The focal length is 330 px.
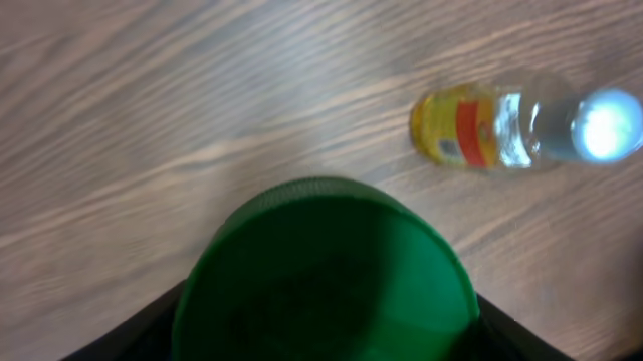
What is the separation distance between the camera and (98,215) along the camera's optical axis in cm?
27.1

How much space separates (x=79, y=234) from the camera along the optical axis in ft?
0.889

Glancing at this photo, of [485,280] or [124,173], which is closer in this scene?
[124,173]

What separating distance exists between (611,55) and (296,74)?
0.955ft

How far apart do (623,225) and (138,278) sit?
46.8 cm

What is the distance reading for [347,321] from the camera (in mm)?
70

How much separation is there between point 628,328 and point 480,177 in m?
0.242

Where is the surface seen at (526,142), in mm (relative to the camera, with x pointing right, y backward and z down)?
(98, -156, -19)

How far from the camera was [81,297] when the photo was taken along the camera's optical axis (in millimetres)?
278

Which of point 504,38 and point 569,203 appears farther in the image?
point 569,203

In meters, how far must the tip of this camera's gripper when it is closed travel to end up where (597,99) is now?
0.136

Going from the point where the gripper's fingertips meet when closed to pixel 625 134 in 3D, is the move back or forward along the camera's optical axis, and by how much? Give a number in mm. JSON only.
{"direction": "forward", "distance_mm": 37}

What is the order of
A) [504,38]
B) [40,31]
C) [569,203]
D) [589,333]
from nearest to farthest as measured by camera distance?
[40,31] → [504,38] → [569,203] → [589,333]

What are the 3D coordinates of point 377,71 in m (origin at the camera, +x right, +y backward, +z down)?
(0.047, -0.278, -0.094)

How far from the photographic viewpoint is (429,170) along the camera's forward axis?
29.6 centimetres

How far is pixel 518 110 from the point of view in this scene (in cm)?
15.9

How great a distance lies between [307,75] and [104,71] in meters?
0.161

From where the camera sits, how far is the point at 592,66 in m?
0.299

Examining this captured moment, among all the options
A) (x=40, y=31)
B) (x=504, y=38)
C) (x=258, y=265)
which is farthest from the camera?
(x=504, y=38)

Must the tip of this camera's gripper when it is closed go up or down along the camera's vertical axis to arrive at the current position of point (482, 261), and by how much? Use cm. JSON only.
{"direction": "down", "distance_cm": 4.4}

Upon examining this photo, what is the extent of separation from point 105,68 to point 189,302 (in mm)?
264

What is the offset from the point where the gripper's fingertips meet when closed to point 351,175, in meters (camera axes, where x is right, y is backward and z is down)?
(0.026, -0.194, -0.038)

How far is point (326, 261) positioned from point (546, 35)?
0.333 m

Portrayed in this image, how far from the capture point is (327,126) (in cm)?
28.1

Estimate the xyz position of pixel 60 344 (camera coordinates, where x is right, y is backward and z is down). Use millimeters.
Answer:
(-228, -282, 143)

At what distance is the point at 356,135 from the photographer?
0.284 meters

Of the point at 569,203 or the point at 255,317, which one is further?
the point at 569,203
